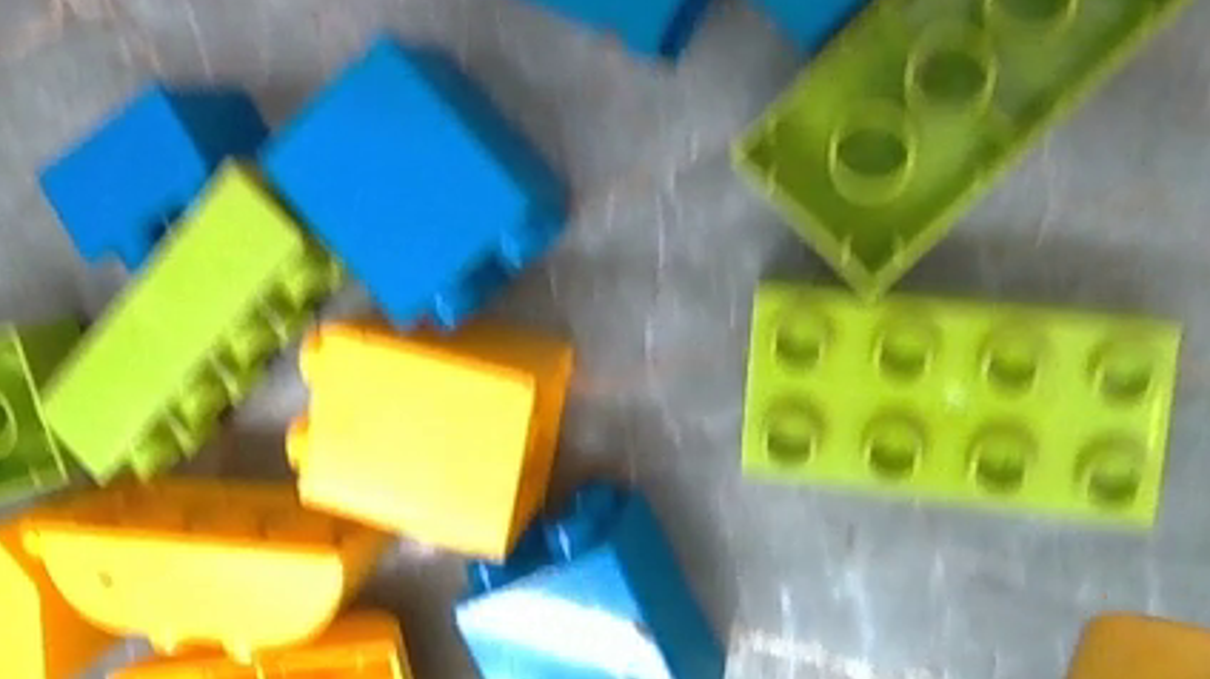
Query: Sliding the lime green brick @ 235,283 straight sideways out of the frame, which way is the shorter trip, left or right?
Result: Left.
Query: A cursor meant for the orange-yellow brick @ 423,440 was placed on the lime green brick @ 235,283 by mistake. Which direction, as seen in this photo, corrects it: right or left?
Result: Right.
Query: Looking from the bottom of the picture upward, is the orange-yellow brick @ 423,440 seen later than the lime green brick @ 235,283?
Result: No.
